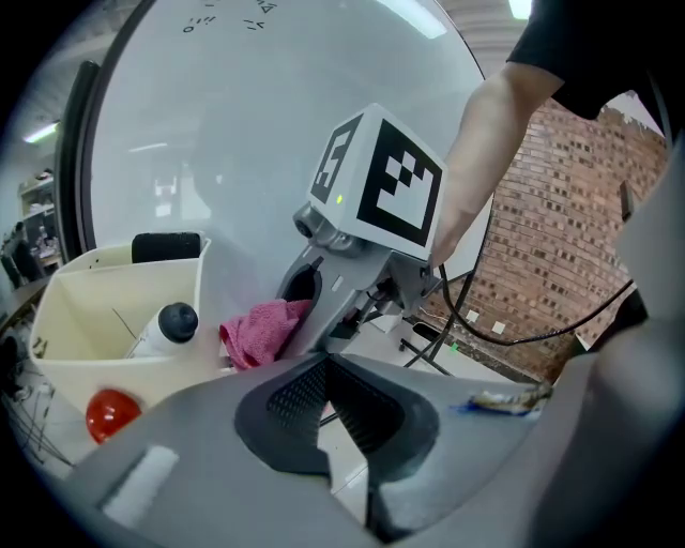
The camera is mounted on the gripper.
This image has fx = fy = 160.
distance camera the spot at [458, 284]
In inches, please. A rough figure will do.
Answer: 50 inches
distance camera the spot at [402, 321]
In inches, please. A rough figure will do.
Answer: 66 inches
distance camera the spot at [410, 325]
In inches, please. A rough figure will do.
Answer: 64 inches
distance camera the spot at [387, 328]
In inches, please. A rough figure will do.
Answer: 59 inches
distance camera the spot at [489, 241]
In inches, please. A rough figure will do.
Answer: 41 inches
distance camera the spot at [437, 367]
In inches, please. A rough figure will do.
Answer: 46 inches
